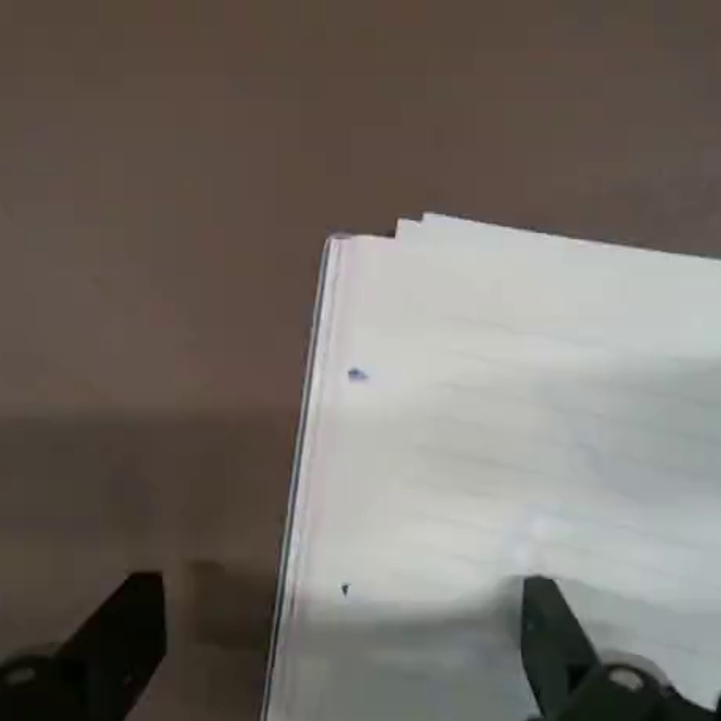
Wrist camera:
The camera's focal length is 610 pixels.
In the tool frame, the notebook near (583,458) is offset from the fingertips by 56 millimeters right, 35 millimeters up and 8 millimeters back.
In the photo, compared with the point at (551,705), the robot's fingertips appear higher.
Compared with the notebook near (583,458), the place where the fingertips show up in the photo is lower.
